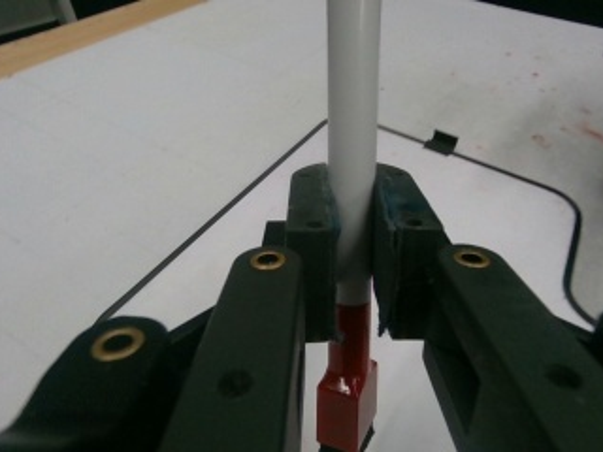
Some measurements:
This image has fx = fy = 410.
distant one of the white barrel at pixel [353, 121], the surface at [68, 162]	the surface at [68, 162]
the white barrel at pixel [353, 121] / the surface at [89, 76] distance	288 mm
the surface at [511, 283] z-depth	68 mm
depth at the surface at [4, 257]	191 mm
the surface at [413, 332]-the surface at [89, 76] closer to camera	the surface at [413, 332]
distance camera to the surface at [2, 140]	252 mm
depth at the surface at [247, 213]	208 mm
